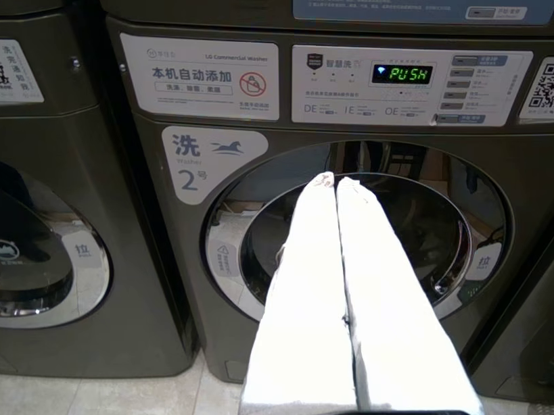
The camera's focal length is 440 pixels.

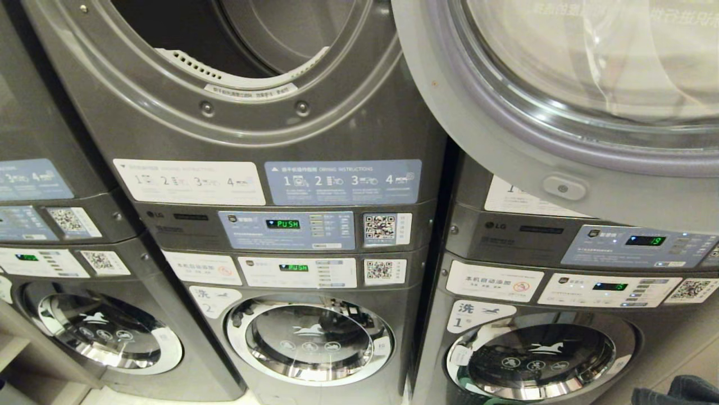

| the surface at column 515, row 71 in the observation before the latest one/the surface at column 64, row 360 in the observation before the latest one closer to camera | surface at column 515, row 71 in the observation before the latest one |
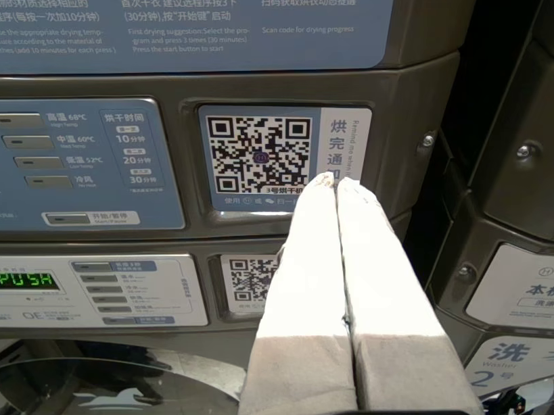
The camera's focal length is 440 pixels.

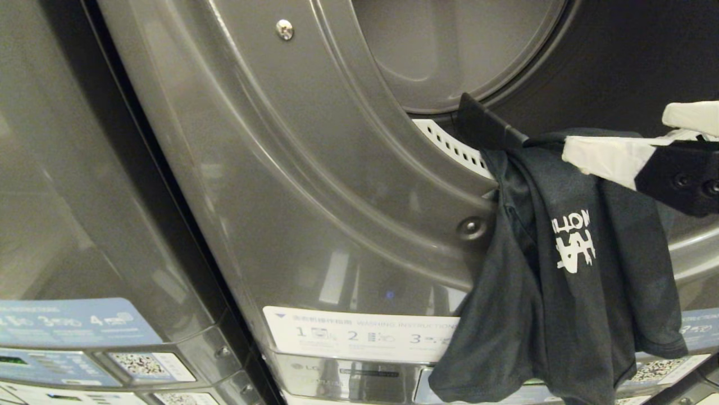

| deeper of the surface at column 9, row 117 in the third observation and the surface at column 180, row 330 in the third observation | surface at column 180, row 330 in the third observation |
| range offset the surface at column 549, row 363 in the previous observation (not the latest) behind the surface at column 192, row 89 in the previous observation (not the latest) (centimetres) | 21.4 |
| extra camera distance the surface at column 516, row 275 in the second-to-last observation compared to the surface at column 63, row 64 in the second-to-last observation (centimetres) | 13.0 |
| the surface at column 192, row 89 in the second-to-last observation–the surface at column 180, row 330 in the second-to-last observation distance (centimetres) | 25.4 |
